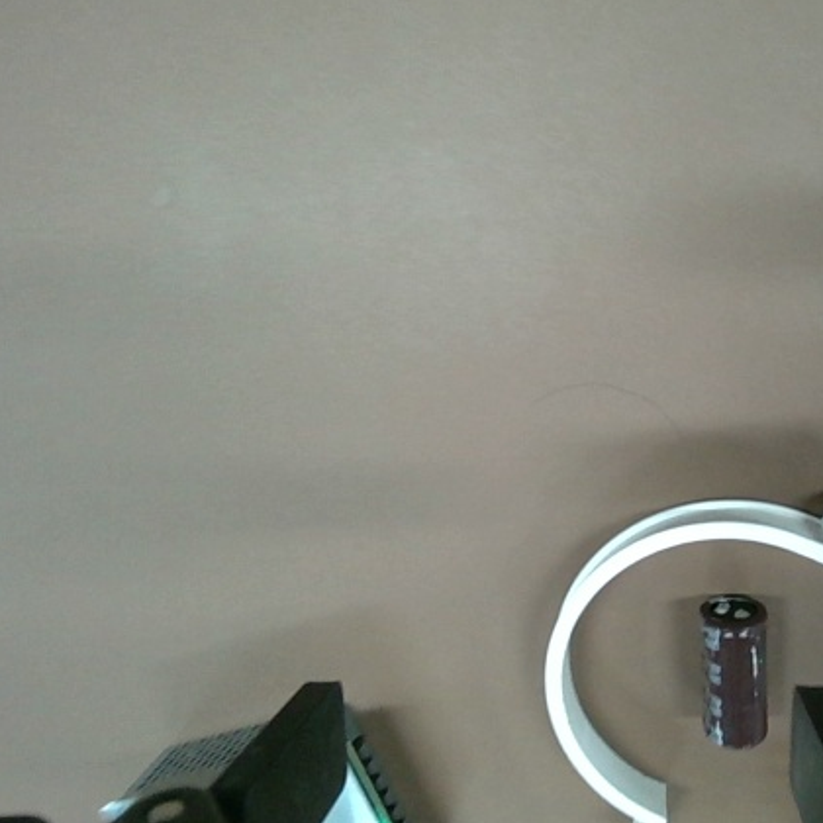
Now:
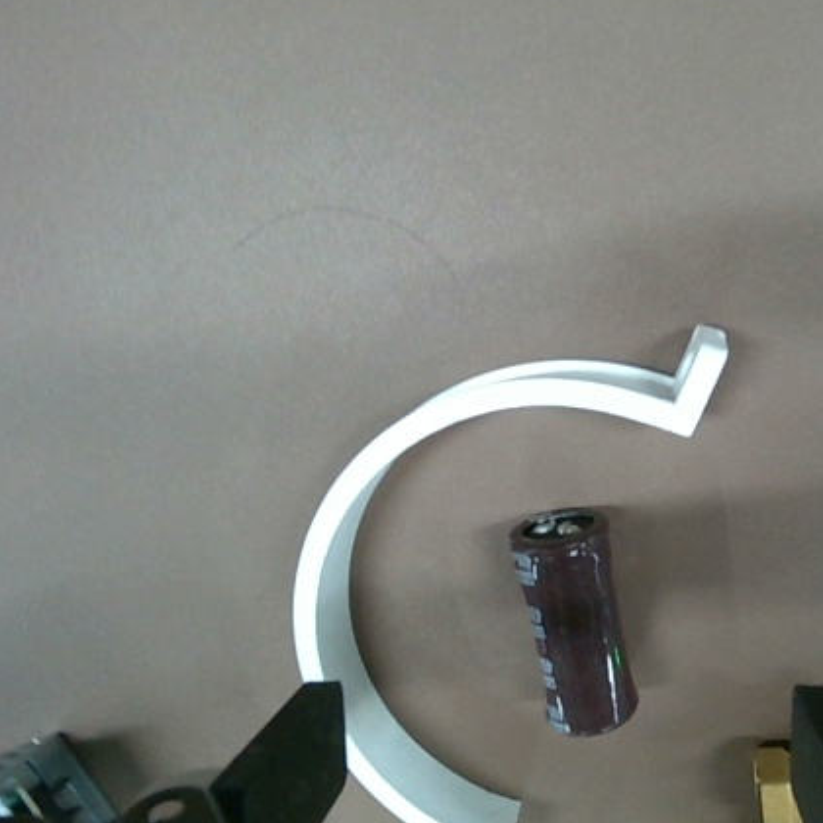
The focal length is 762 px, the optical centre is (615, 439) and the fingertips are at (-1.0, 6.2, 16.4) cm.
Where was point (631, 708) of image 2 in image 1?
[764, 733]
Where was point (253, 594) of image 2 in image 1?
[502, 631]
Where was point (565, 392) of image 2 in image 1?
[748, 531]
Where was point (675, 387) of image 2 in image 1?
out of view
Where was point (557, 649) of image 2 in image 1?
[726, 693]
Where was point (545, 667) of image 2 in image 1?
[716, 702]
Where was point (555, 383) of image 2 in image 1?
[742, 524]
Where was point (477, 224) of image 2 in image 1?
[700, 404]
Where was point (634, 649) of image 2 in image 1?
[764, 691]
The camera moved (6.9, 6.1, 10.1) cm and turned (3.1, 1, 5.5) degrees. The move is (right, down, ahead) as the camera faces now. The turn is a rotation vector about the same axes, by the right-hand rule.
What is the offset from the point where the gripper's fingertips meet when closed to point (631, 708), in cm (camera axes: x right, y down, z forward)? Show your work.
In image 1: (764, 733)
Lens distortion: small
With the camera's turn undone = (764, 733) rotated by (-3.1, -1, -5.5) degrees = (783, 765)
Disparity in x = 783 − 631 = 152 px
Pixels from centre = 783 − 615 = 168 px
Depth = (focal length × move right − pixels from centre × move ahead) / disparity = (762 × 6.9 − 168 × 10.1) / 152 = (5257.8 − 1696.8) / 152 = 3561 / 152 = 23.4 cm
Right of the camera = (x − centre x) × depth / focal length = (631 − 615) × 23.4 / 762 = 0.5 cm
Down from the camera = (y − centre y) × depth / focal length = (708 − 439) × 23.4 / 762 = 8.3 cm
From the fingertips = (right, down, depth) − fingertips = (0.5, 8.3, 23.4) − (-1.0, 6.2, 16.4) = (1.5, 2.1, 7.0) cm
Between the fingers? no
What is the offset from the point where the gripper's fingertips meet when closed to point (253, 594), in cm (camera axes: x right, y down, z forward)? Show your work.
In image 1: (502, 631)
Lens distortion: small
With the camera's turn undone = (502, 631) rotated by (-3.1, -1, -5.5) degrees = (508, 687)
Disparity in x = 508 − 253 = 255 px
Pixels from centre = 508 − 615 = -107 px
Depth = (focal length × move right − pixels from centre × move ahead) / disparity = (762 × 6.9 − (-107) × 10.1) / 255 = (5257.8 − (-1080.7)) / 255 = 6338.5 / 255 = 24.9 cm
Right of the camera = (x − centre x) × depth / focal length = (253 − 615) × 24.9 / 762 = -11.8 cm
Down from the camera = (y − centre y) × depth / focal length = (594 − 439) × 24.9 / 762 = 5.1 cm
From the fingertips = (right, down, depth) − fingertips = (-11.8, 5.1, 24.9) − (-1.0, 6.2, 16.4) = (-10.8, -1.1, 8.5) cm
Between the fingers? no
